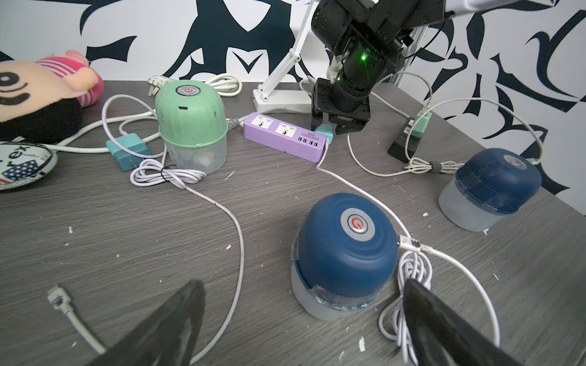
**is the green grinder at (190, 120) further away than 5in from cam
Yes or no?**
Yes.

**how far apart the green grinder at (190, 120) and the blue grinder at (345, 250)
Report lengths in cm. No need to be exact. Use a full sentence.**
From the green grinder at (190, 120) to the blue grinder at (345, 250) it is 23cm.

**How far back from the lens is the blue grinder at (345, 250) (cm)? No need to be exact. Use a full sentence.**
Seen from the camera, the blue grinder at (345, 250) lies at a depth of 16cm.

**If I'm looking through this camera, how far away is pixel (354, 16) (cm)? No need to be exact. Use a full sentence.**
Along the camera's viewing axis, pixel (354, 16) is 25cm out.

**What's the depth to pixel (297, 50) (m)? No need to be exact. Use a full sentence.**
Along the camera's viewing axis, pixel (297, 50) is 0.44m out.

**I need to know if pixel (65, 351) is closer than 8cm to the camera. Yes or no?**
No.

